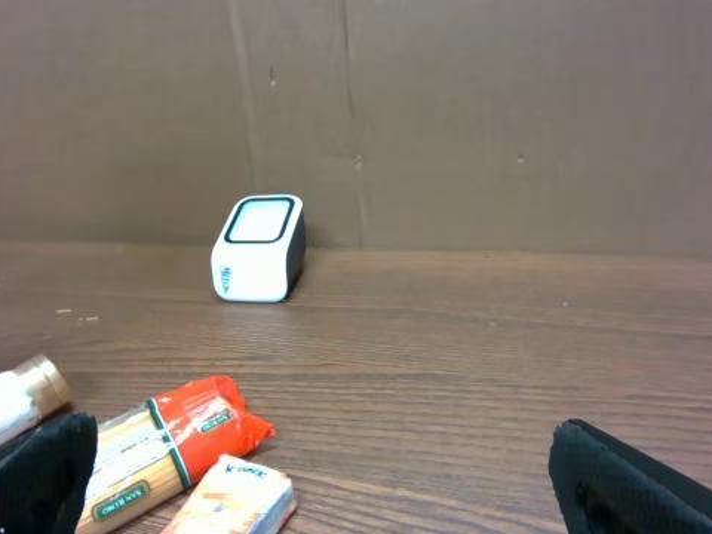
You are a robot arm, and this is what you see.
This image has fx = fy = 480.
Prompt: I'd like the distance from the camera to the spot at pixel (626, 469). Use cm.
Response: About 7.5 centimeters from the camera.

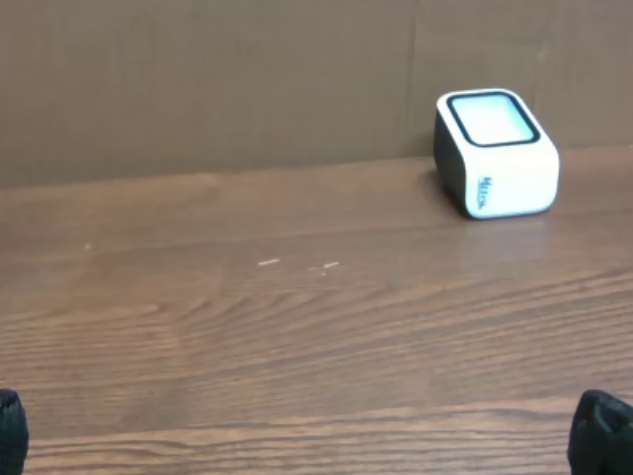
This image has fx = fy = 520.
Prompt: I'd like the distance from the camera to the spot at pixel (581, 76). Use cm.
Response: About 60.3 centimeters from the camera.

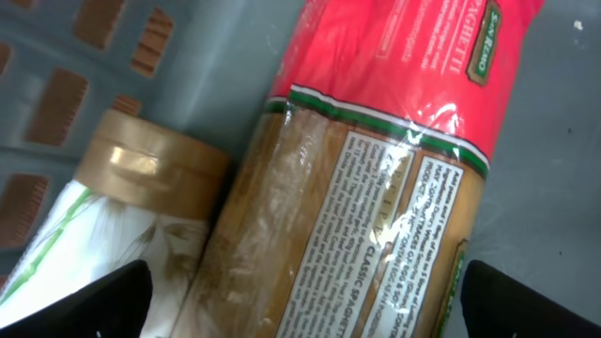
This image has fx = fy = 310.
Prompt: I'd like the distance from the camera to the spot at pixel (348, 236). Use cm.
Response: About 7.8 centimeters from the camera.

